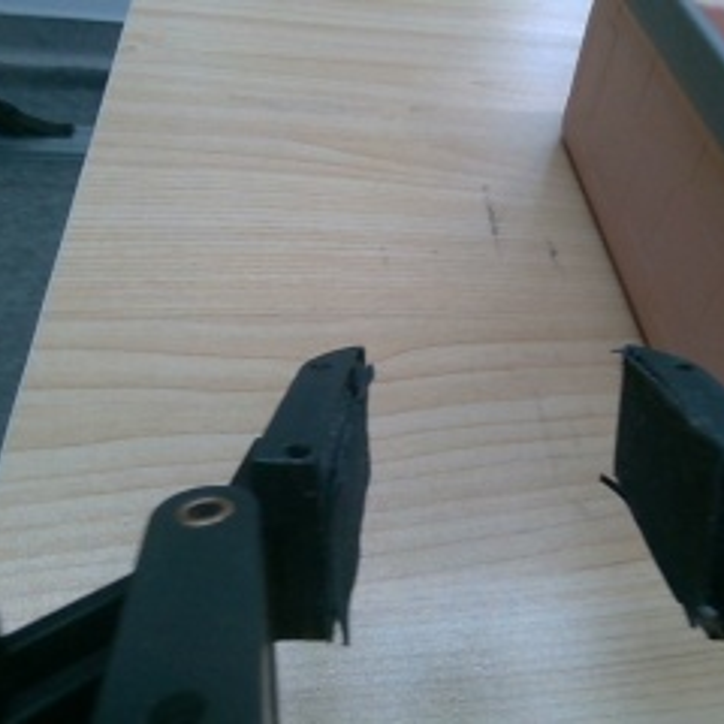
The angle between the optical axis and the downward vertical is 38°.
